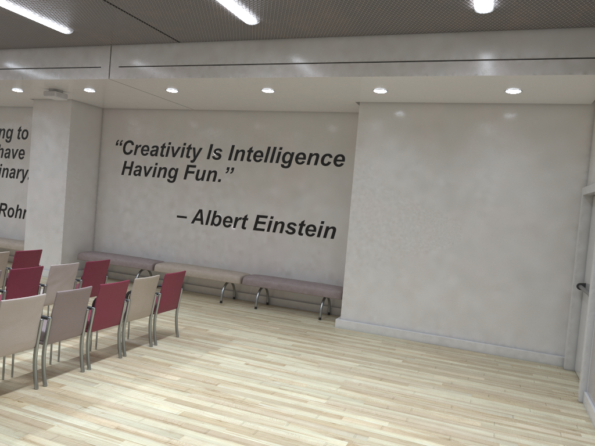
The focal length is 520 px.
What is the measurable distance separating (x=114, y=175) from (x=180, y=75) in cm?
416

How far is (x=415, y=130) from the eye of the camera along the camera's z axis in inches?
300

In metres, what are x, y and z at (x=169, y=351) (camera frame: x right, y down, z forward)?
(-1.52, 1.52, 6.11)

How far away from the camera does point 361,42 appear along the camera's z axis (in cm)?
635

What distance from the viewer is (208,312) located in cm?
834

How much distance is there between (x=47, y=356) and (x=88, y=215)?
5564 mm

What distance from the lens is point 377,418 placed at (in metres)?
4.68

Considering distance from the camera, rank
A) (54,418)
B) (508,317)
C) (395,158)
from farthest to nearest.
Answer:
(395,158), (508,317), (54,418)

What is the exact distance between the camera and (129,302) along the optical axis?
5765mm

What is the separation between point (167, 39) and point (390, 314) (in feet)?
16.8

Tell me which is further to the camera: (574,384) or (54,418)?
(574,384)

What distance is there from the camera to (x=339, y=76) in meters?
6.45

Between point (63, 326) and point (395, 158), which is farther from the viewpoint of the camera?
point (395, 158)

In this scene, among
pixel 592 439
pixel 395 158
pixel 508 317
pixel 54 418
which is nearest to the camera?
pixel 54 418

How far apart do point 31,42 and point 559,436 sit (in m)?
8.63

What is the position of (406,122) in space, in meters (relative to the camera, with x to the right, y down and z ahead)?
(1.62, -1.50, 7.67)

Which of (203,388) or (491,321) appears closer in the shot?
(203,388)

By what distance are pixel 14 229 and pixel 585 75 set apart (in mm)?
11477

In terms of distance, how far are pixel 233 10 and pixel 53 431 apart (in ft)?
14.7

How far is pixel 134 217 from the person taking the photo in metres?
10.5

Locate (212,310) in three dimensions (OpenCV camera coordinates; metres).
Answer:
(-1.40, 1.44, 8.45)

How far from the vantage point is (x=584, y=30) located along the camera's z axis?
5473mm

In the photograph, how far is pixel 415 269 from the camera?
764 centimetres
